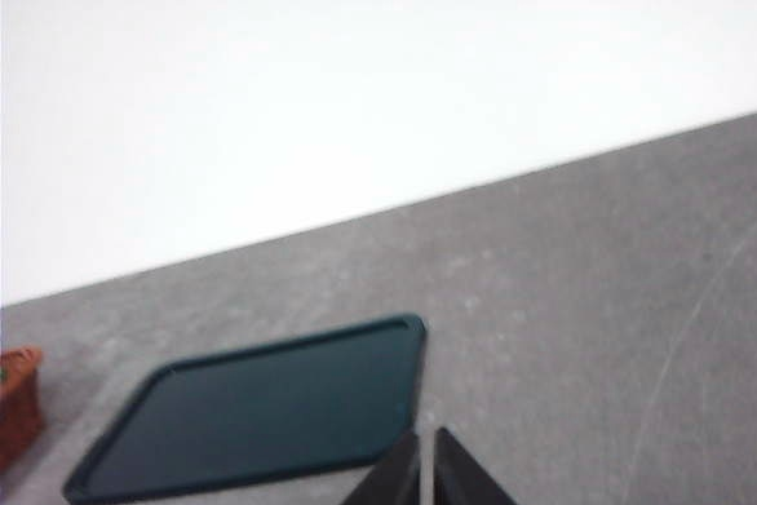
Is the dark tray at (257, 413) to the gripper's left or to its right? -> Left, I think.
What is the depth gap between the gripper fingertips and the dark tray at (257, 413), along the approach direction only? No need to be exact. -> About 28 cm, forward only.
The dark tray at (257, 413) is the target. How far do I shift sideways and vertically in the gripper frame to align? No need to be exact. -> It's 13 cm to the left and 16 cm down in the gripper's frame.
